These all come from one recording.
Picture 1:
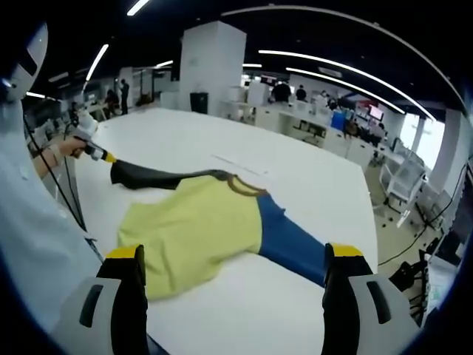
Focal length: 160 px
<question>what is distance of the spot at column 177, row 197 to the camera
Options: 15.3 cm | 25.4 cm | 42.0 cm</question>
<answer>42.0 cm</answer>
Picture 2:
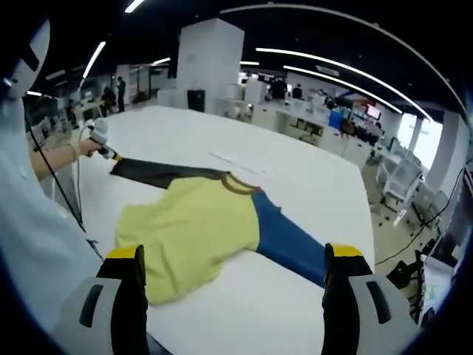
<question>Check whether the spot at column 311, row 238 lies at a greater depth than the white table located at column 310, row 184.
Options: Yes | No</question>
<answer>No</answer>
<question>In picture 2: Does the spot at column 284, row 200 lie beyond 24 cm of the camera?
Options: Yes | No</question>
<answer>Yes</answer>
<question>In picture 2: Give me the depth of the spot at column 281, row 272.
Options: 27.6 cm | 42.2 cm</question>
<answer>27.6 cm</answer>
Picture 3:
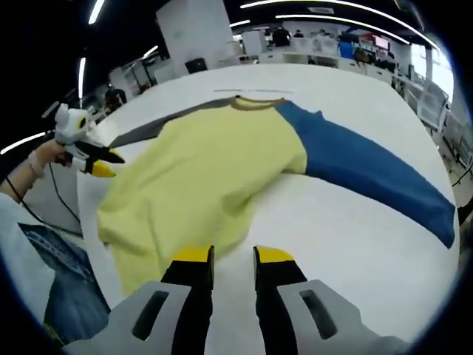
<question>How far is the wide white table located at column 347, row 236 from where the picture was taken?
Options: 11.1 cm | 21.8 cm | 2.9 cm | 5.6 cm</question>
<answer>11.1 cm</answer>
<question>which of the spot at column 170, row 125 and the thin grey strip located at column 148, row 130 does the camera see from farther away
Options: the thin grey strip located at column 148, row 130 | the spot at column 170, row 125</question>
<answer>the thin grey strip located at column 148, row 130</answer>
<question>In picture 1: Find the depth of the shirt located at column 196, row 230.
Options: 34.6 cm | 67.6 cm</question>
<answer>34.6 cm</answer>
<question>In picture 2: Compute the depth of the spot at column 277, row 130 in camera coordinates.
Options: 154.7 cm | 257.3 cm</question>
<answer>257.3 cm</answer>
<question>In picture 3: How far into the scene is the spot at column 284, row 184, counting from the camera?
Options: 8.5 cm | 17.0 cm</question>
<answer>17.0 cm</answer>
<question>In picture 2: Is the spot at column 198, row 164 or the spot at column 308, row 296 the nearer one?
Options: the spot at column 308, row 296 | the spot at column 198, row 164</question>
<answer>the spot at column 308, row 296</answer>
